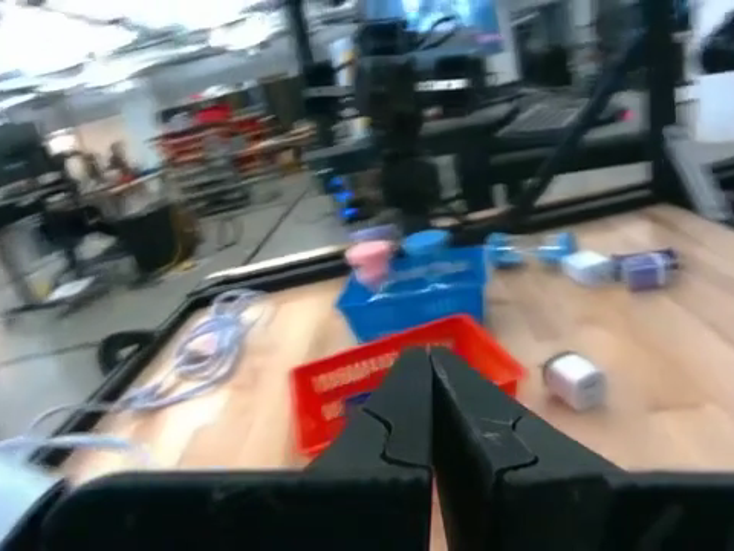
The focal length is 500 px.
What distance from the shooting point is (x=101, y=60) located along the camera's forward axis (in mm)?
4493

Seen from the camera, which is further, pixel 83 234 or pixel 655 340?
pixel 83 234

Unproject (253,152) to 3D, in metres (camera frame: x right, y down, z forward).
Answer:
(-1.111, -1.206, 4.909)

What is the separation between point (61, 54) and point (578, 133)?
510.6cm

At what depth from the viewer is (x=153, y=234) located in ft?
13.17

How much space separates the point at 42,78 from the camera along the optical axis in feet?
14.65

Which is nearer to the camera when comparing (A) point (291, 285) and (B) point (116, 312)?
(A) point (291, 285)

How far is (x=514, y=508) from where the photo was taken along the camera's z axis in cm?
5.6

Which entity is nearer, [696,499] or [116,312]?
[696,499]

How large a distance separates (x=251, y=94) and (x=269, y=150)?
21.46 inches

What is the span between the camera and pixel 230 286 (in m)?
0.79

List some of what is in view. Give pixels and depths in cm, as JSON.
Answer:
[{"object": "red tray", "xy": [328, 383], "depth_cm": 39.9}]

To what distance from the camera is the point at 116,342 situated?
2.108ft

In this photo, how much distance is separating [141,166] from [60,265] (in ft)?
4.17

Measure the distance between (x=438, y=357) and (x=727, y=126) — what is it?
4.37 m

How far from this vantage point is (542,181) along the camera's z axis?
707 mm

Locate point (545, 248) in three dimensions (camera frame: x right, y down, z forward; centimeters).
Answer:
(21.2, -3.2, 58.1)

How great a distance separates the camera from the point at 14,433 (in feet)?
7.68
